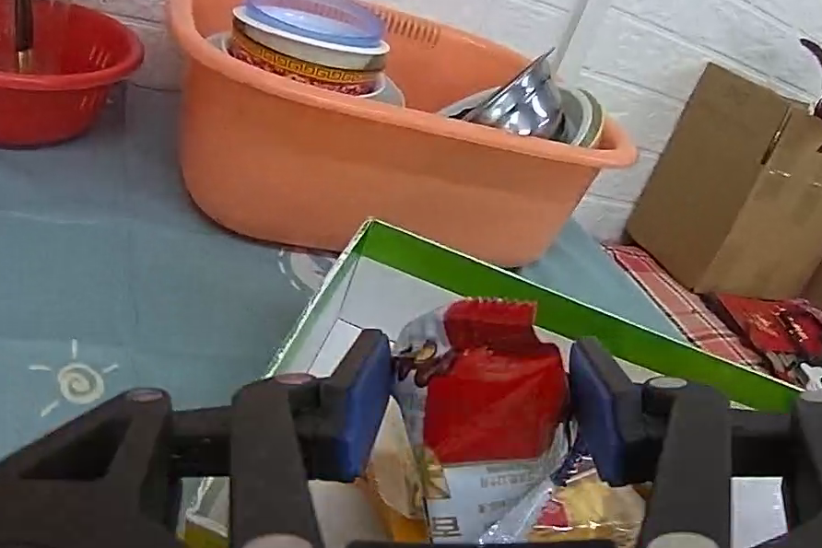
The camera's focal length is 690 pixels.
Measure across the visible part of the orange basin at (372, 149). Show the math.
Physical size ≈ 26.8 cm
Edge pixels: (181, 91), (593, 181)
Size in pixels = √((593 - 181)² + (181 - 91)²) = 422 px
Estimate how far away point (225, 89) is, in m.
0.344
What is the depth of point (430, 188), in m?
0.399
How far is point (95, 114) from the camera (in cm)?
41.9
